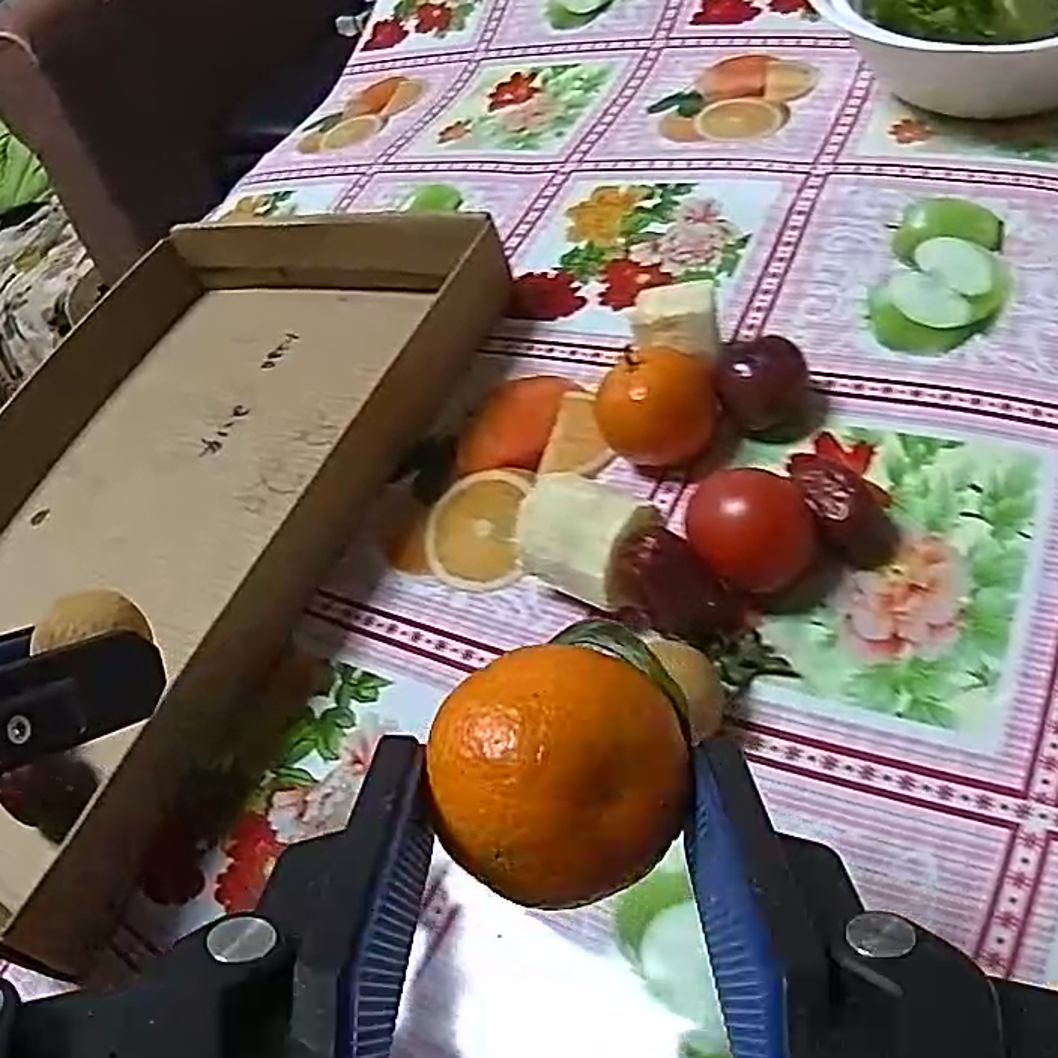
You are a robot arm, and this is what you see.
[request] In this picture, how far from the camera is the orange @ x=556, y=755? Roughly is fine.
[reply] 0.11 m
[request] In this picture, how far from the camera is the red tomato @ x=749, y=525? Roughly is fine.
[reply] 0.23 m
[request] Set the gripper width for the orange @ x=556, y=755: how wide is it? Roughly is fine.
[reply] 0.03 m
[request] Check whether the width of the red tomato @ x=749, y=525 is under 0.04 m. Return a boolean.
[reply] true
